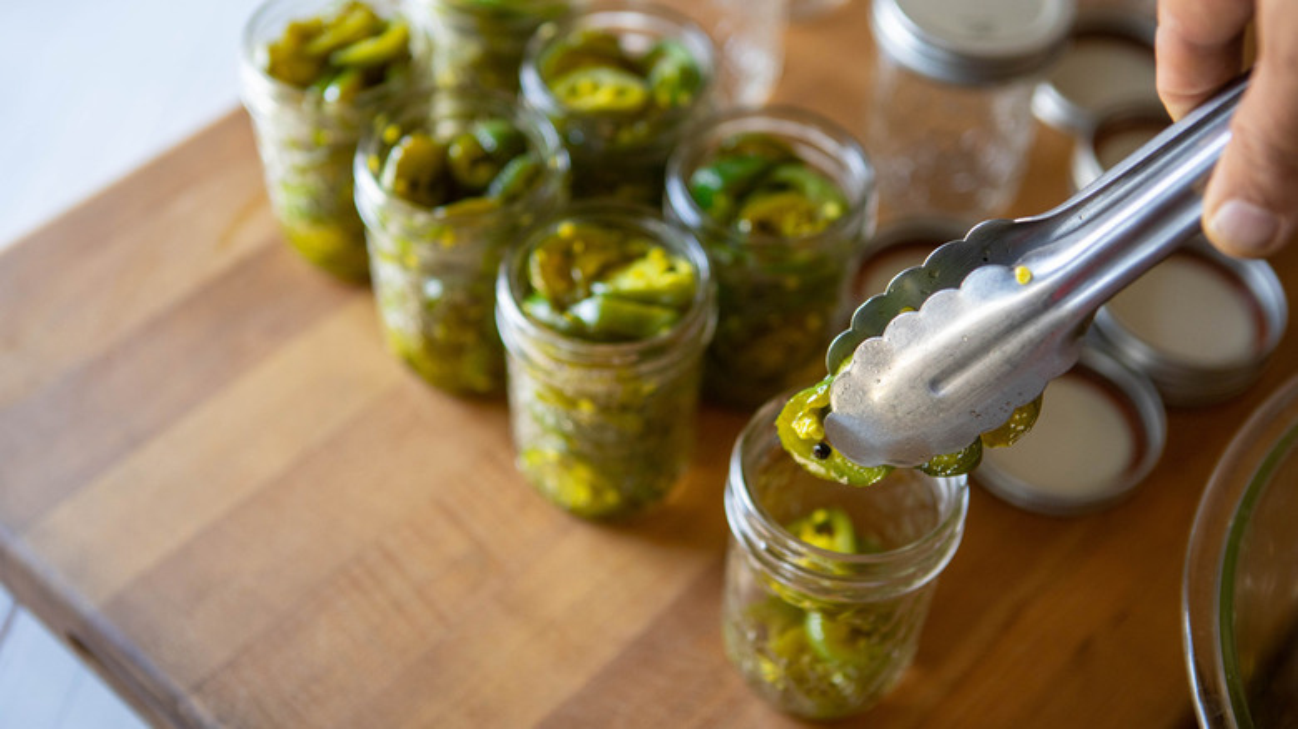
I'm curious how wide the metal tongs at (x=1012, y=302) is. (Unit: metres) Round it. About 0.04m across.
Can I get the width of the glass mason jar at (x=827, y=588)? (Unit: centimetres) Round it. 6cm, roughly.
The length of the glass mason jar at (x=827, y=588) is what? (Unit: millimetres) Roughly 97mm.
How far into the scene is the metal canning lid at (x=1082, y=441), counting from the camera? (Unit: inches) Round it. The camera is 27in from the metal canning lid at (x=1082, y=441).
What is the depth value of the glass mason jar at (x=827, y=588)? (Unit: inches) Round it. The depth is 22in.
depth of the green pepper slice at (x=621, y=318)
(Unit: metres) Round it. 0.60m.
